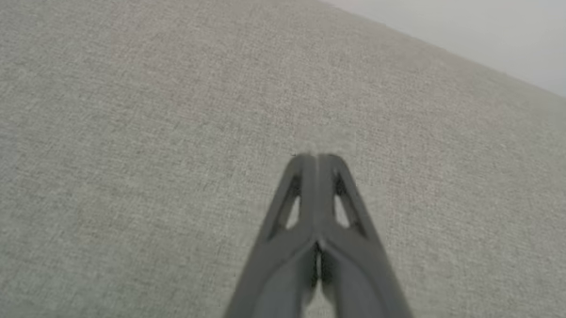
How far is the spot at pixel column 363, row 92 away from the spot at pixel column 203, row 55 (cm)?
around 11.3 centimetres

Please tell me the depth of the spot at pixel column 44, row 205 as seen from the camera. Give it in cm.
around 20.1 centimetres

How much distance separates the camera from the spot at pixel column 169, row 166 (cm)?
around 23.2 centimetres

What's the 3D distance the spot at pixel column 44, row 205 to the spot at pixel column 169, row 166 (cm)?
around 5.5 centimetres

How far is the spot at pixel column 203, row 55 from me, looking through this camera (cm)?
around 30.1 centimetres

How far is the spot at pixel column 72, row 285 away from the spot at pixel column 199, row 206 (cm)?
around 5.9 centimetres

